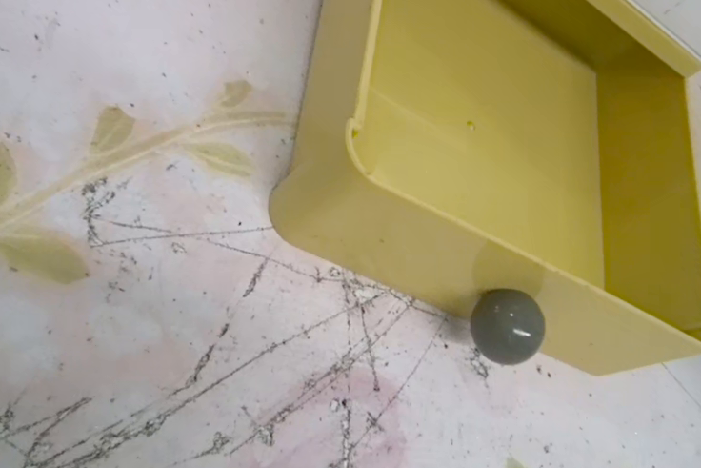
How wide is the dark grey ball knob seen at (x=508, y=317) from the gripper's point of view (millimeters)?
28 millimeters
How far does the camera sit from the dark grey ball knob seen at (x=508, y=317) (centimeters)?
25.0 centimeters
